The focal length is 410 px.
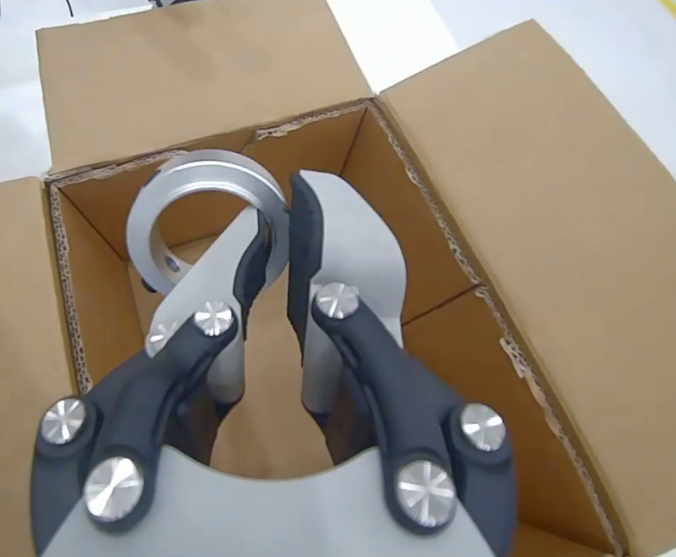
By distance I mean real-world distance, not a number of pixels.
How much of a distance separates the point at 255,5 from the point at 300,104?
0.098 metres

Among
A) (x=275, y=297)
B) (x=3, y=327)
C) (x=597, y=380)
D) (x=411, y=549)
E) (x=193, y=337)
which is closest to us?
(x=411, y=549)

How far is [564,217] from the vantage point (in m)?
0.260

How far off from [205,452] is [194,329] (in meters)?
0.025

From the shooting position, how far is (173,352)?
0.256ft

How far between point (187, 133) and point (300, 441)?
0.863 feet

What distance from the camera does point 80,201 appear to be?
237mm

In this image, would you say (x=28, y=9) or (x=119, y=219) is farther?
(x=28, y=9)

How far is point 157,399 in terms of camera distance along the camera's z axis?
70 millimetres

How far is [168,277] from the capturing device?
5.38 inches

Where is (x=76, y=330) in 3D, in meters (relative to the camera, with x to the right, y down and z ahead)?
(-0.135, 0.028, 0.201)

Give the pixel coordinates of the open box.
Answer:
[565, 254]

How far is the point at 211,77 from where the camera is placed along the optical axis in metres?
0.265

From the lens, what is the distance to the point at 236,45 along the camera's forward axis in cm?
27.5

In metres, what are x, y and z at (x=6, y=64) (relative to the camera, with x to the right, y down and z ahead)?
(-0.963, -0.606, 0.965)

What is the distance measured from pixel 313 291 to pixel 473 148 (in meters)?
0.220

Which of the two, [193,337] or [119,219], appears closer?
[193,337]

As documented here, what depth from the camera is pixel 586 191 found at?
0.853 ft

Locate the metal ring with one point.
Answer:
(146, 226)
